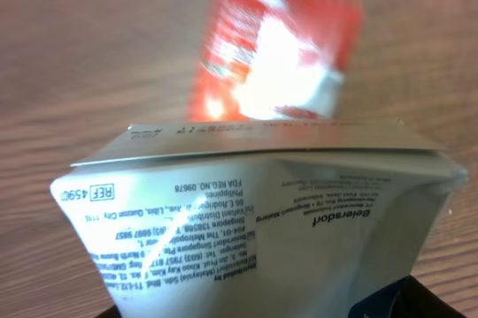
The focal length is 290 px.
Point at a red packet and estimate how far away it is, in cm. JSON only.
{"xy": [280, 41], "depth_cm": 13.9}
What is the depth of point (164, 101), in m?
0.17
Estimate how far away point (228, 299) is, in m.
0.06
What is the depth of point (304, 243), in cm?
6.2
